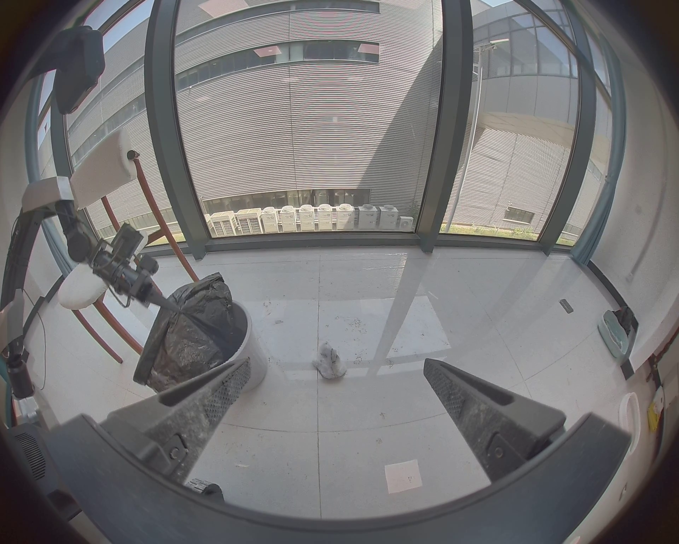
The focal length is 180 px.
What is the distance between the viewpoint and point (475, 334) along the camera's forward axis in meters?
0.643

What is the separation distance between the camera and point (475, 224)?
114.3cm

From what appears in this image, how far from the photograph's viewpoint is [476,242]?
1146mm

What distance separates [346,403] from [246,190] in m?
1.114

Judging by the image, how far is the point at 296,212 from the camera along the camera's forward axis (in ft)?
3.403

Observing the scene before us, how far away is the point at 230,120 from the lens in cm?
66.8

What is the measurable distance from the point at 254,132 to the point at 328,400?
1186 mm

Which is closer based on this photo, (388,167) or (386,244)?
(388,167)

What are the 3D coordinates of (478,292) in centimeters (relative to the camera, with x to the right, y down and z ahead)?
(75.2, 11.1, 82.8)

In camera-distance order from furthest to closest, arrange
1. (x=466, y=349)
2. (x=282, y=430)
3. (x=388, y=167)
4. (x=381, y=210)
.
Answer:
(x=381, y=210), (x=388, y=167), (x=466, y=349), (x=282, y=430)

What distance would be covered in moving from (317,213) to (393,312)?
27.74 inches

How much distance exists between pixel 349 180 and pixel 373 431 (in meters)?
1.099

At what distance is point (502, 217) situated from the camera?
43.72 inches

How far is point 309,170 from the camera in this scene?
892mm

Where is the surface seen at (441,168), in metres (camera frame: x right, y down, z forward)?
(0.543, -0.543, 0.798)

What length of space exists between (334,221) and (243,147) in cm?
66.6

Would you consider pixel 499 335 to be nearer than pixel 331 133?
Yes

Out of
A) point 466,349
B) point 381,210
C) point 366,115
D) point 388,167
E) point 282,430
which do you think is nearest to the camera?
point 282,430

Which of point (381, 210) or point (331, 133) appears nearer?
point (331, 133)

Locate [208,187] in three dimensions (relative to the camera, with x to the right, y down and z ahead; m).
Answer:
(-0.762, -0.490, 0.871)

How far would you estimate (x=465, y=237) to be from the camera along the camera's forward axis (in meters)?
1.160

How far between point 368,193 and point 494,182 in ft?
3.025

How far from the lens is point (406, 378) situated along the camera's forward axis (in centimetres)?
53.5
